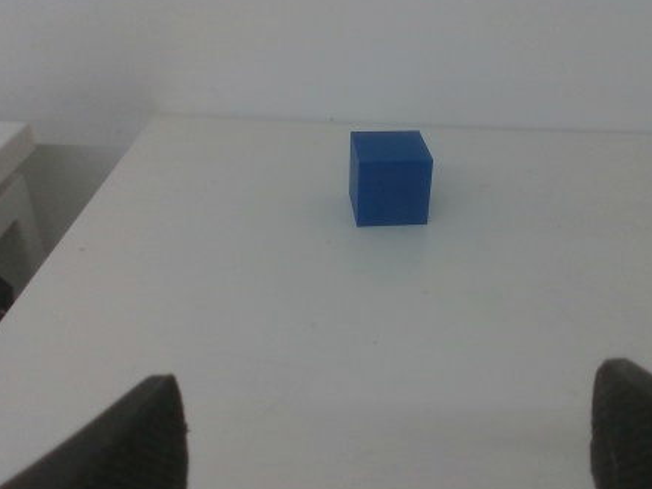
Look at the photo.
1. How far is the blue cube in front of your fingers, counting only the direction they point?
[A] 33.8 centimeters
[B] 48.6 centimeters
[A] 33.8 centimeters
